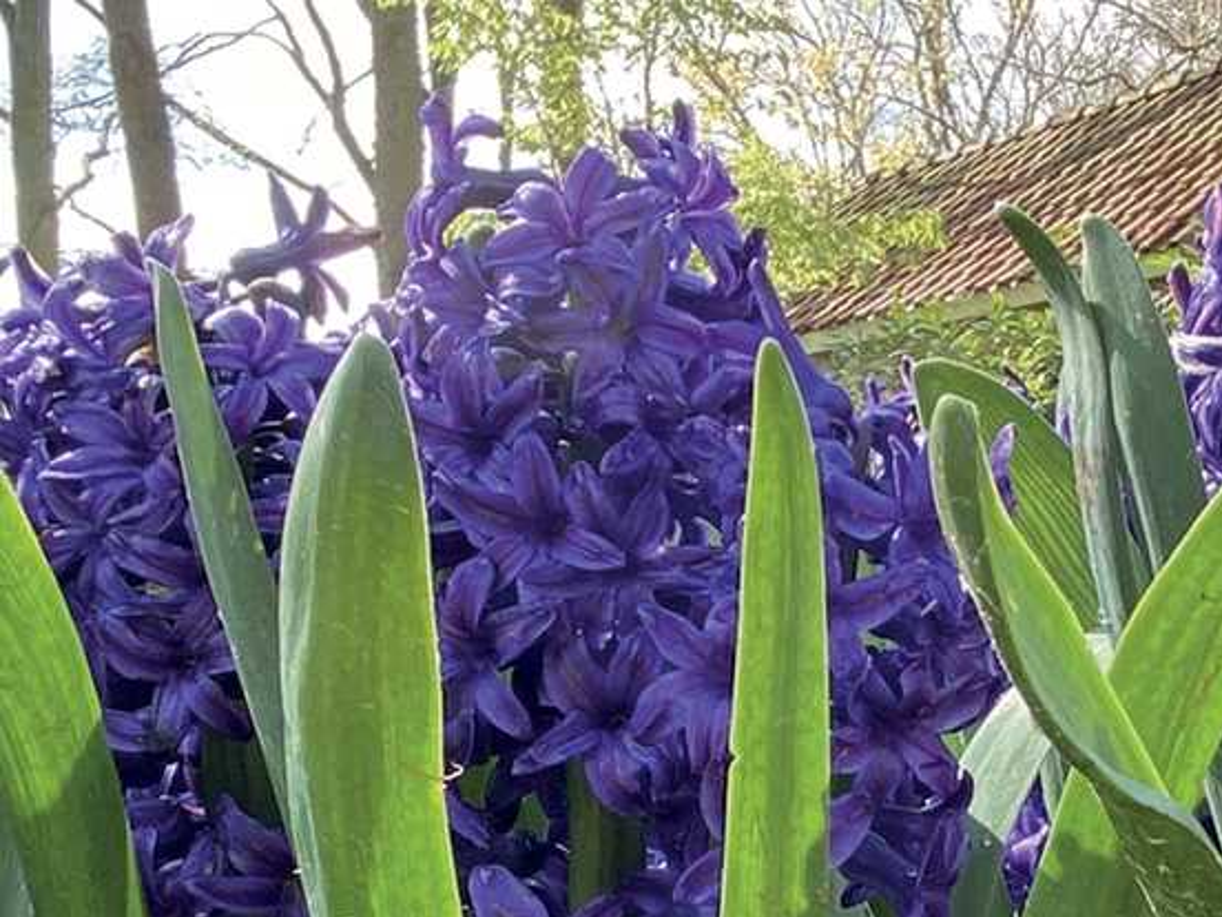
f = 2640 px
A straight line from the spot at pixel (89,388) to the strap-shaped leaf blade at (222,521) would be 103 mm long.
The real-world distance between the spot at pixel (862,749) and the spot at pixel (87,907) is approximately 175 mm.
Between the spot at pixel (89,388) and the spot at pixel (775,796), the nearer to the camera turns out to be the spot at pixel (775,796).
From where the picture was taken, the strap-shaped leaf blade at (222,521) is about 573 mm away.
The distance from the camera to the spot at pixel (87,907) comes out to 582 mm.
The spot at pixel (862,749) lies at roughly 585 mm from the camera.
